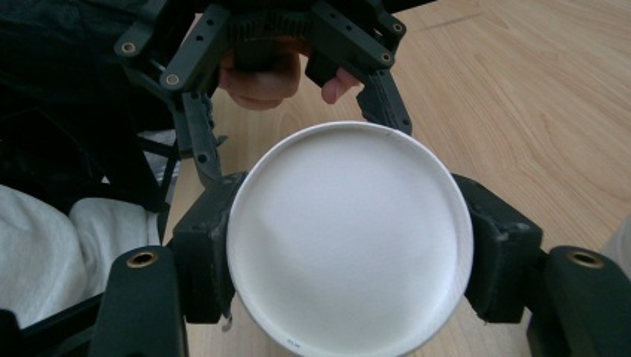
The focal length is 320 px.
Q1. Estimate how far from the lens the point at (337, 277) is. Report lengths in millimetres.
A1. 75 millimetres

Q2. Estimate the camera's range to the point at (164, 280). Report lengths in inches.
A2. 2.4 inches

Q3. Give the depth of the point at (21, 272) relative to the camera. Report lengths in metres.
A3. 0.246 metres

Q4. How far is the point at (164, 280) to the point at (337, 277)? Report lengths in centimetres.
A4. 3.7 centimetres

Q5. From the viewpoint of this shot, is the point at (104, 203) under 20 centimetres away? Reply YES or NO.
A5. NO

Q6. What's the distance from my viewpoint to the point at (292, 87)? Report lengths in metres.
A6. 0.206 metres

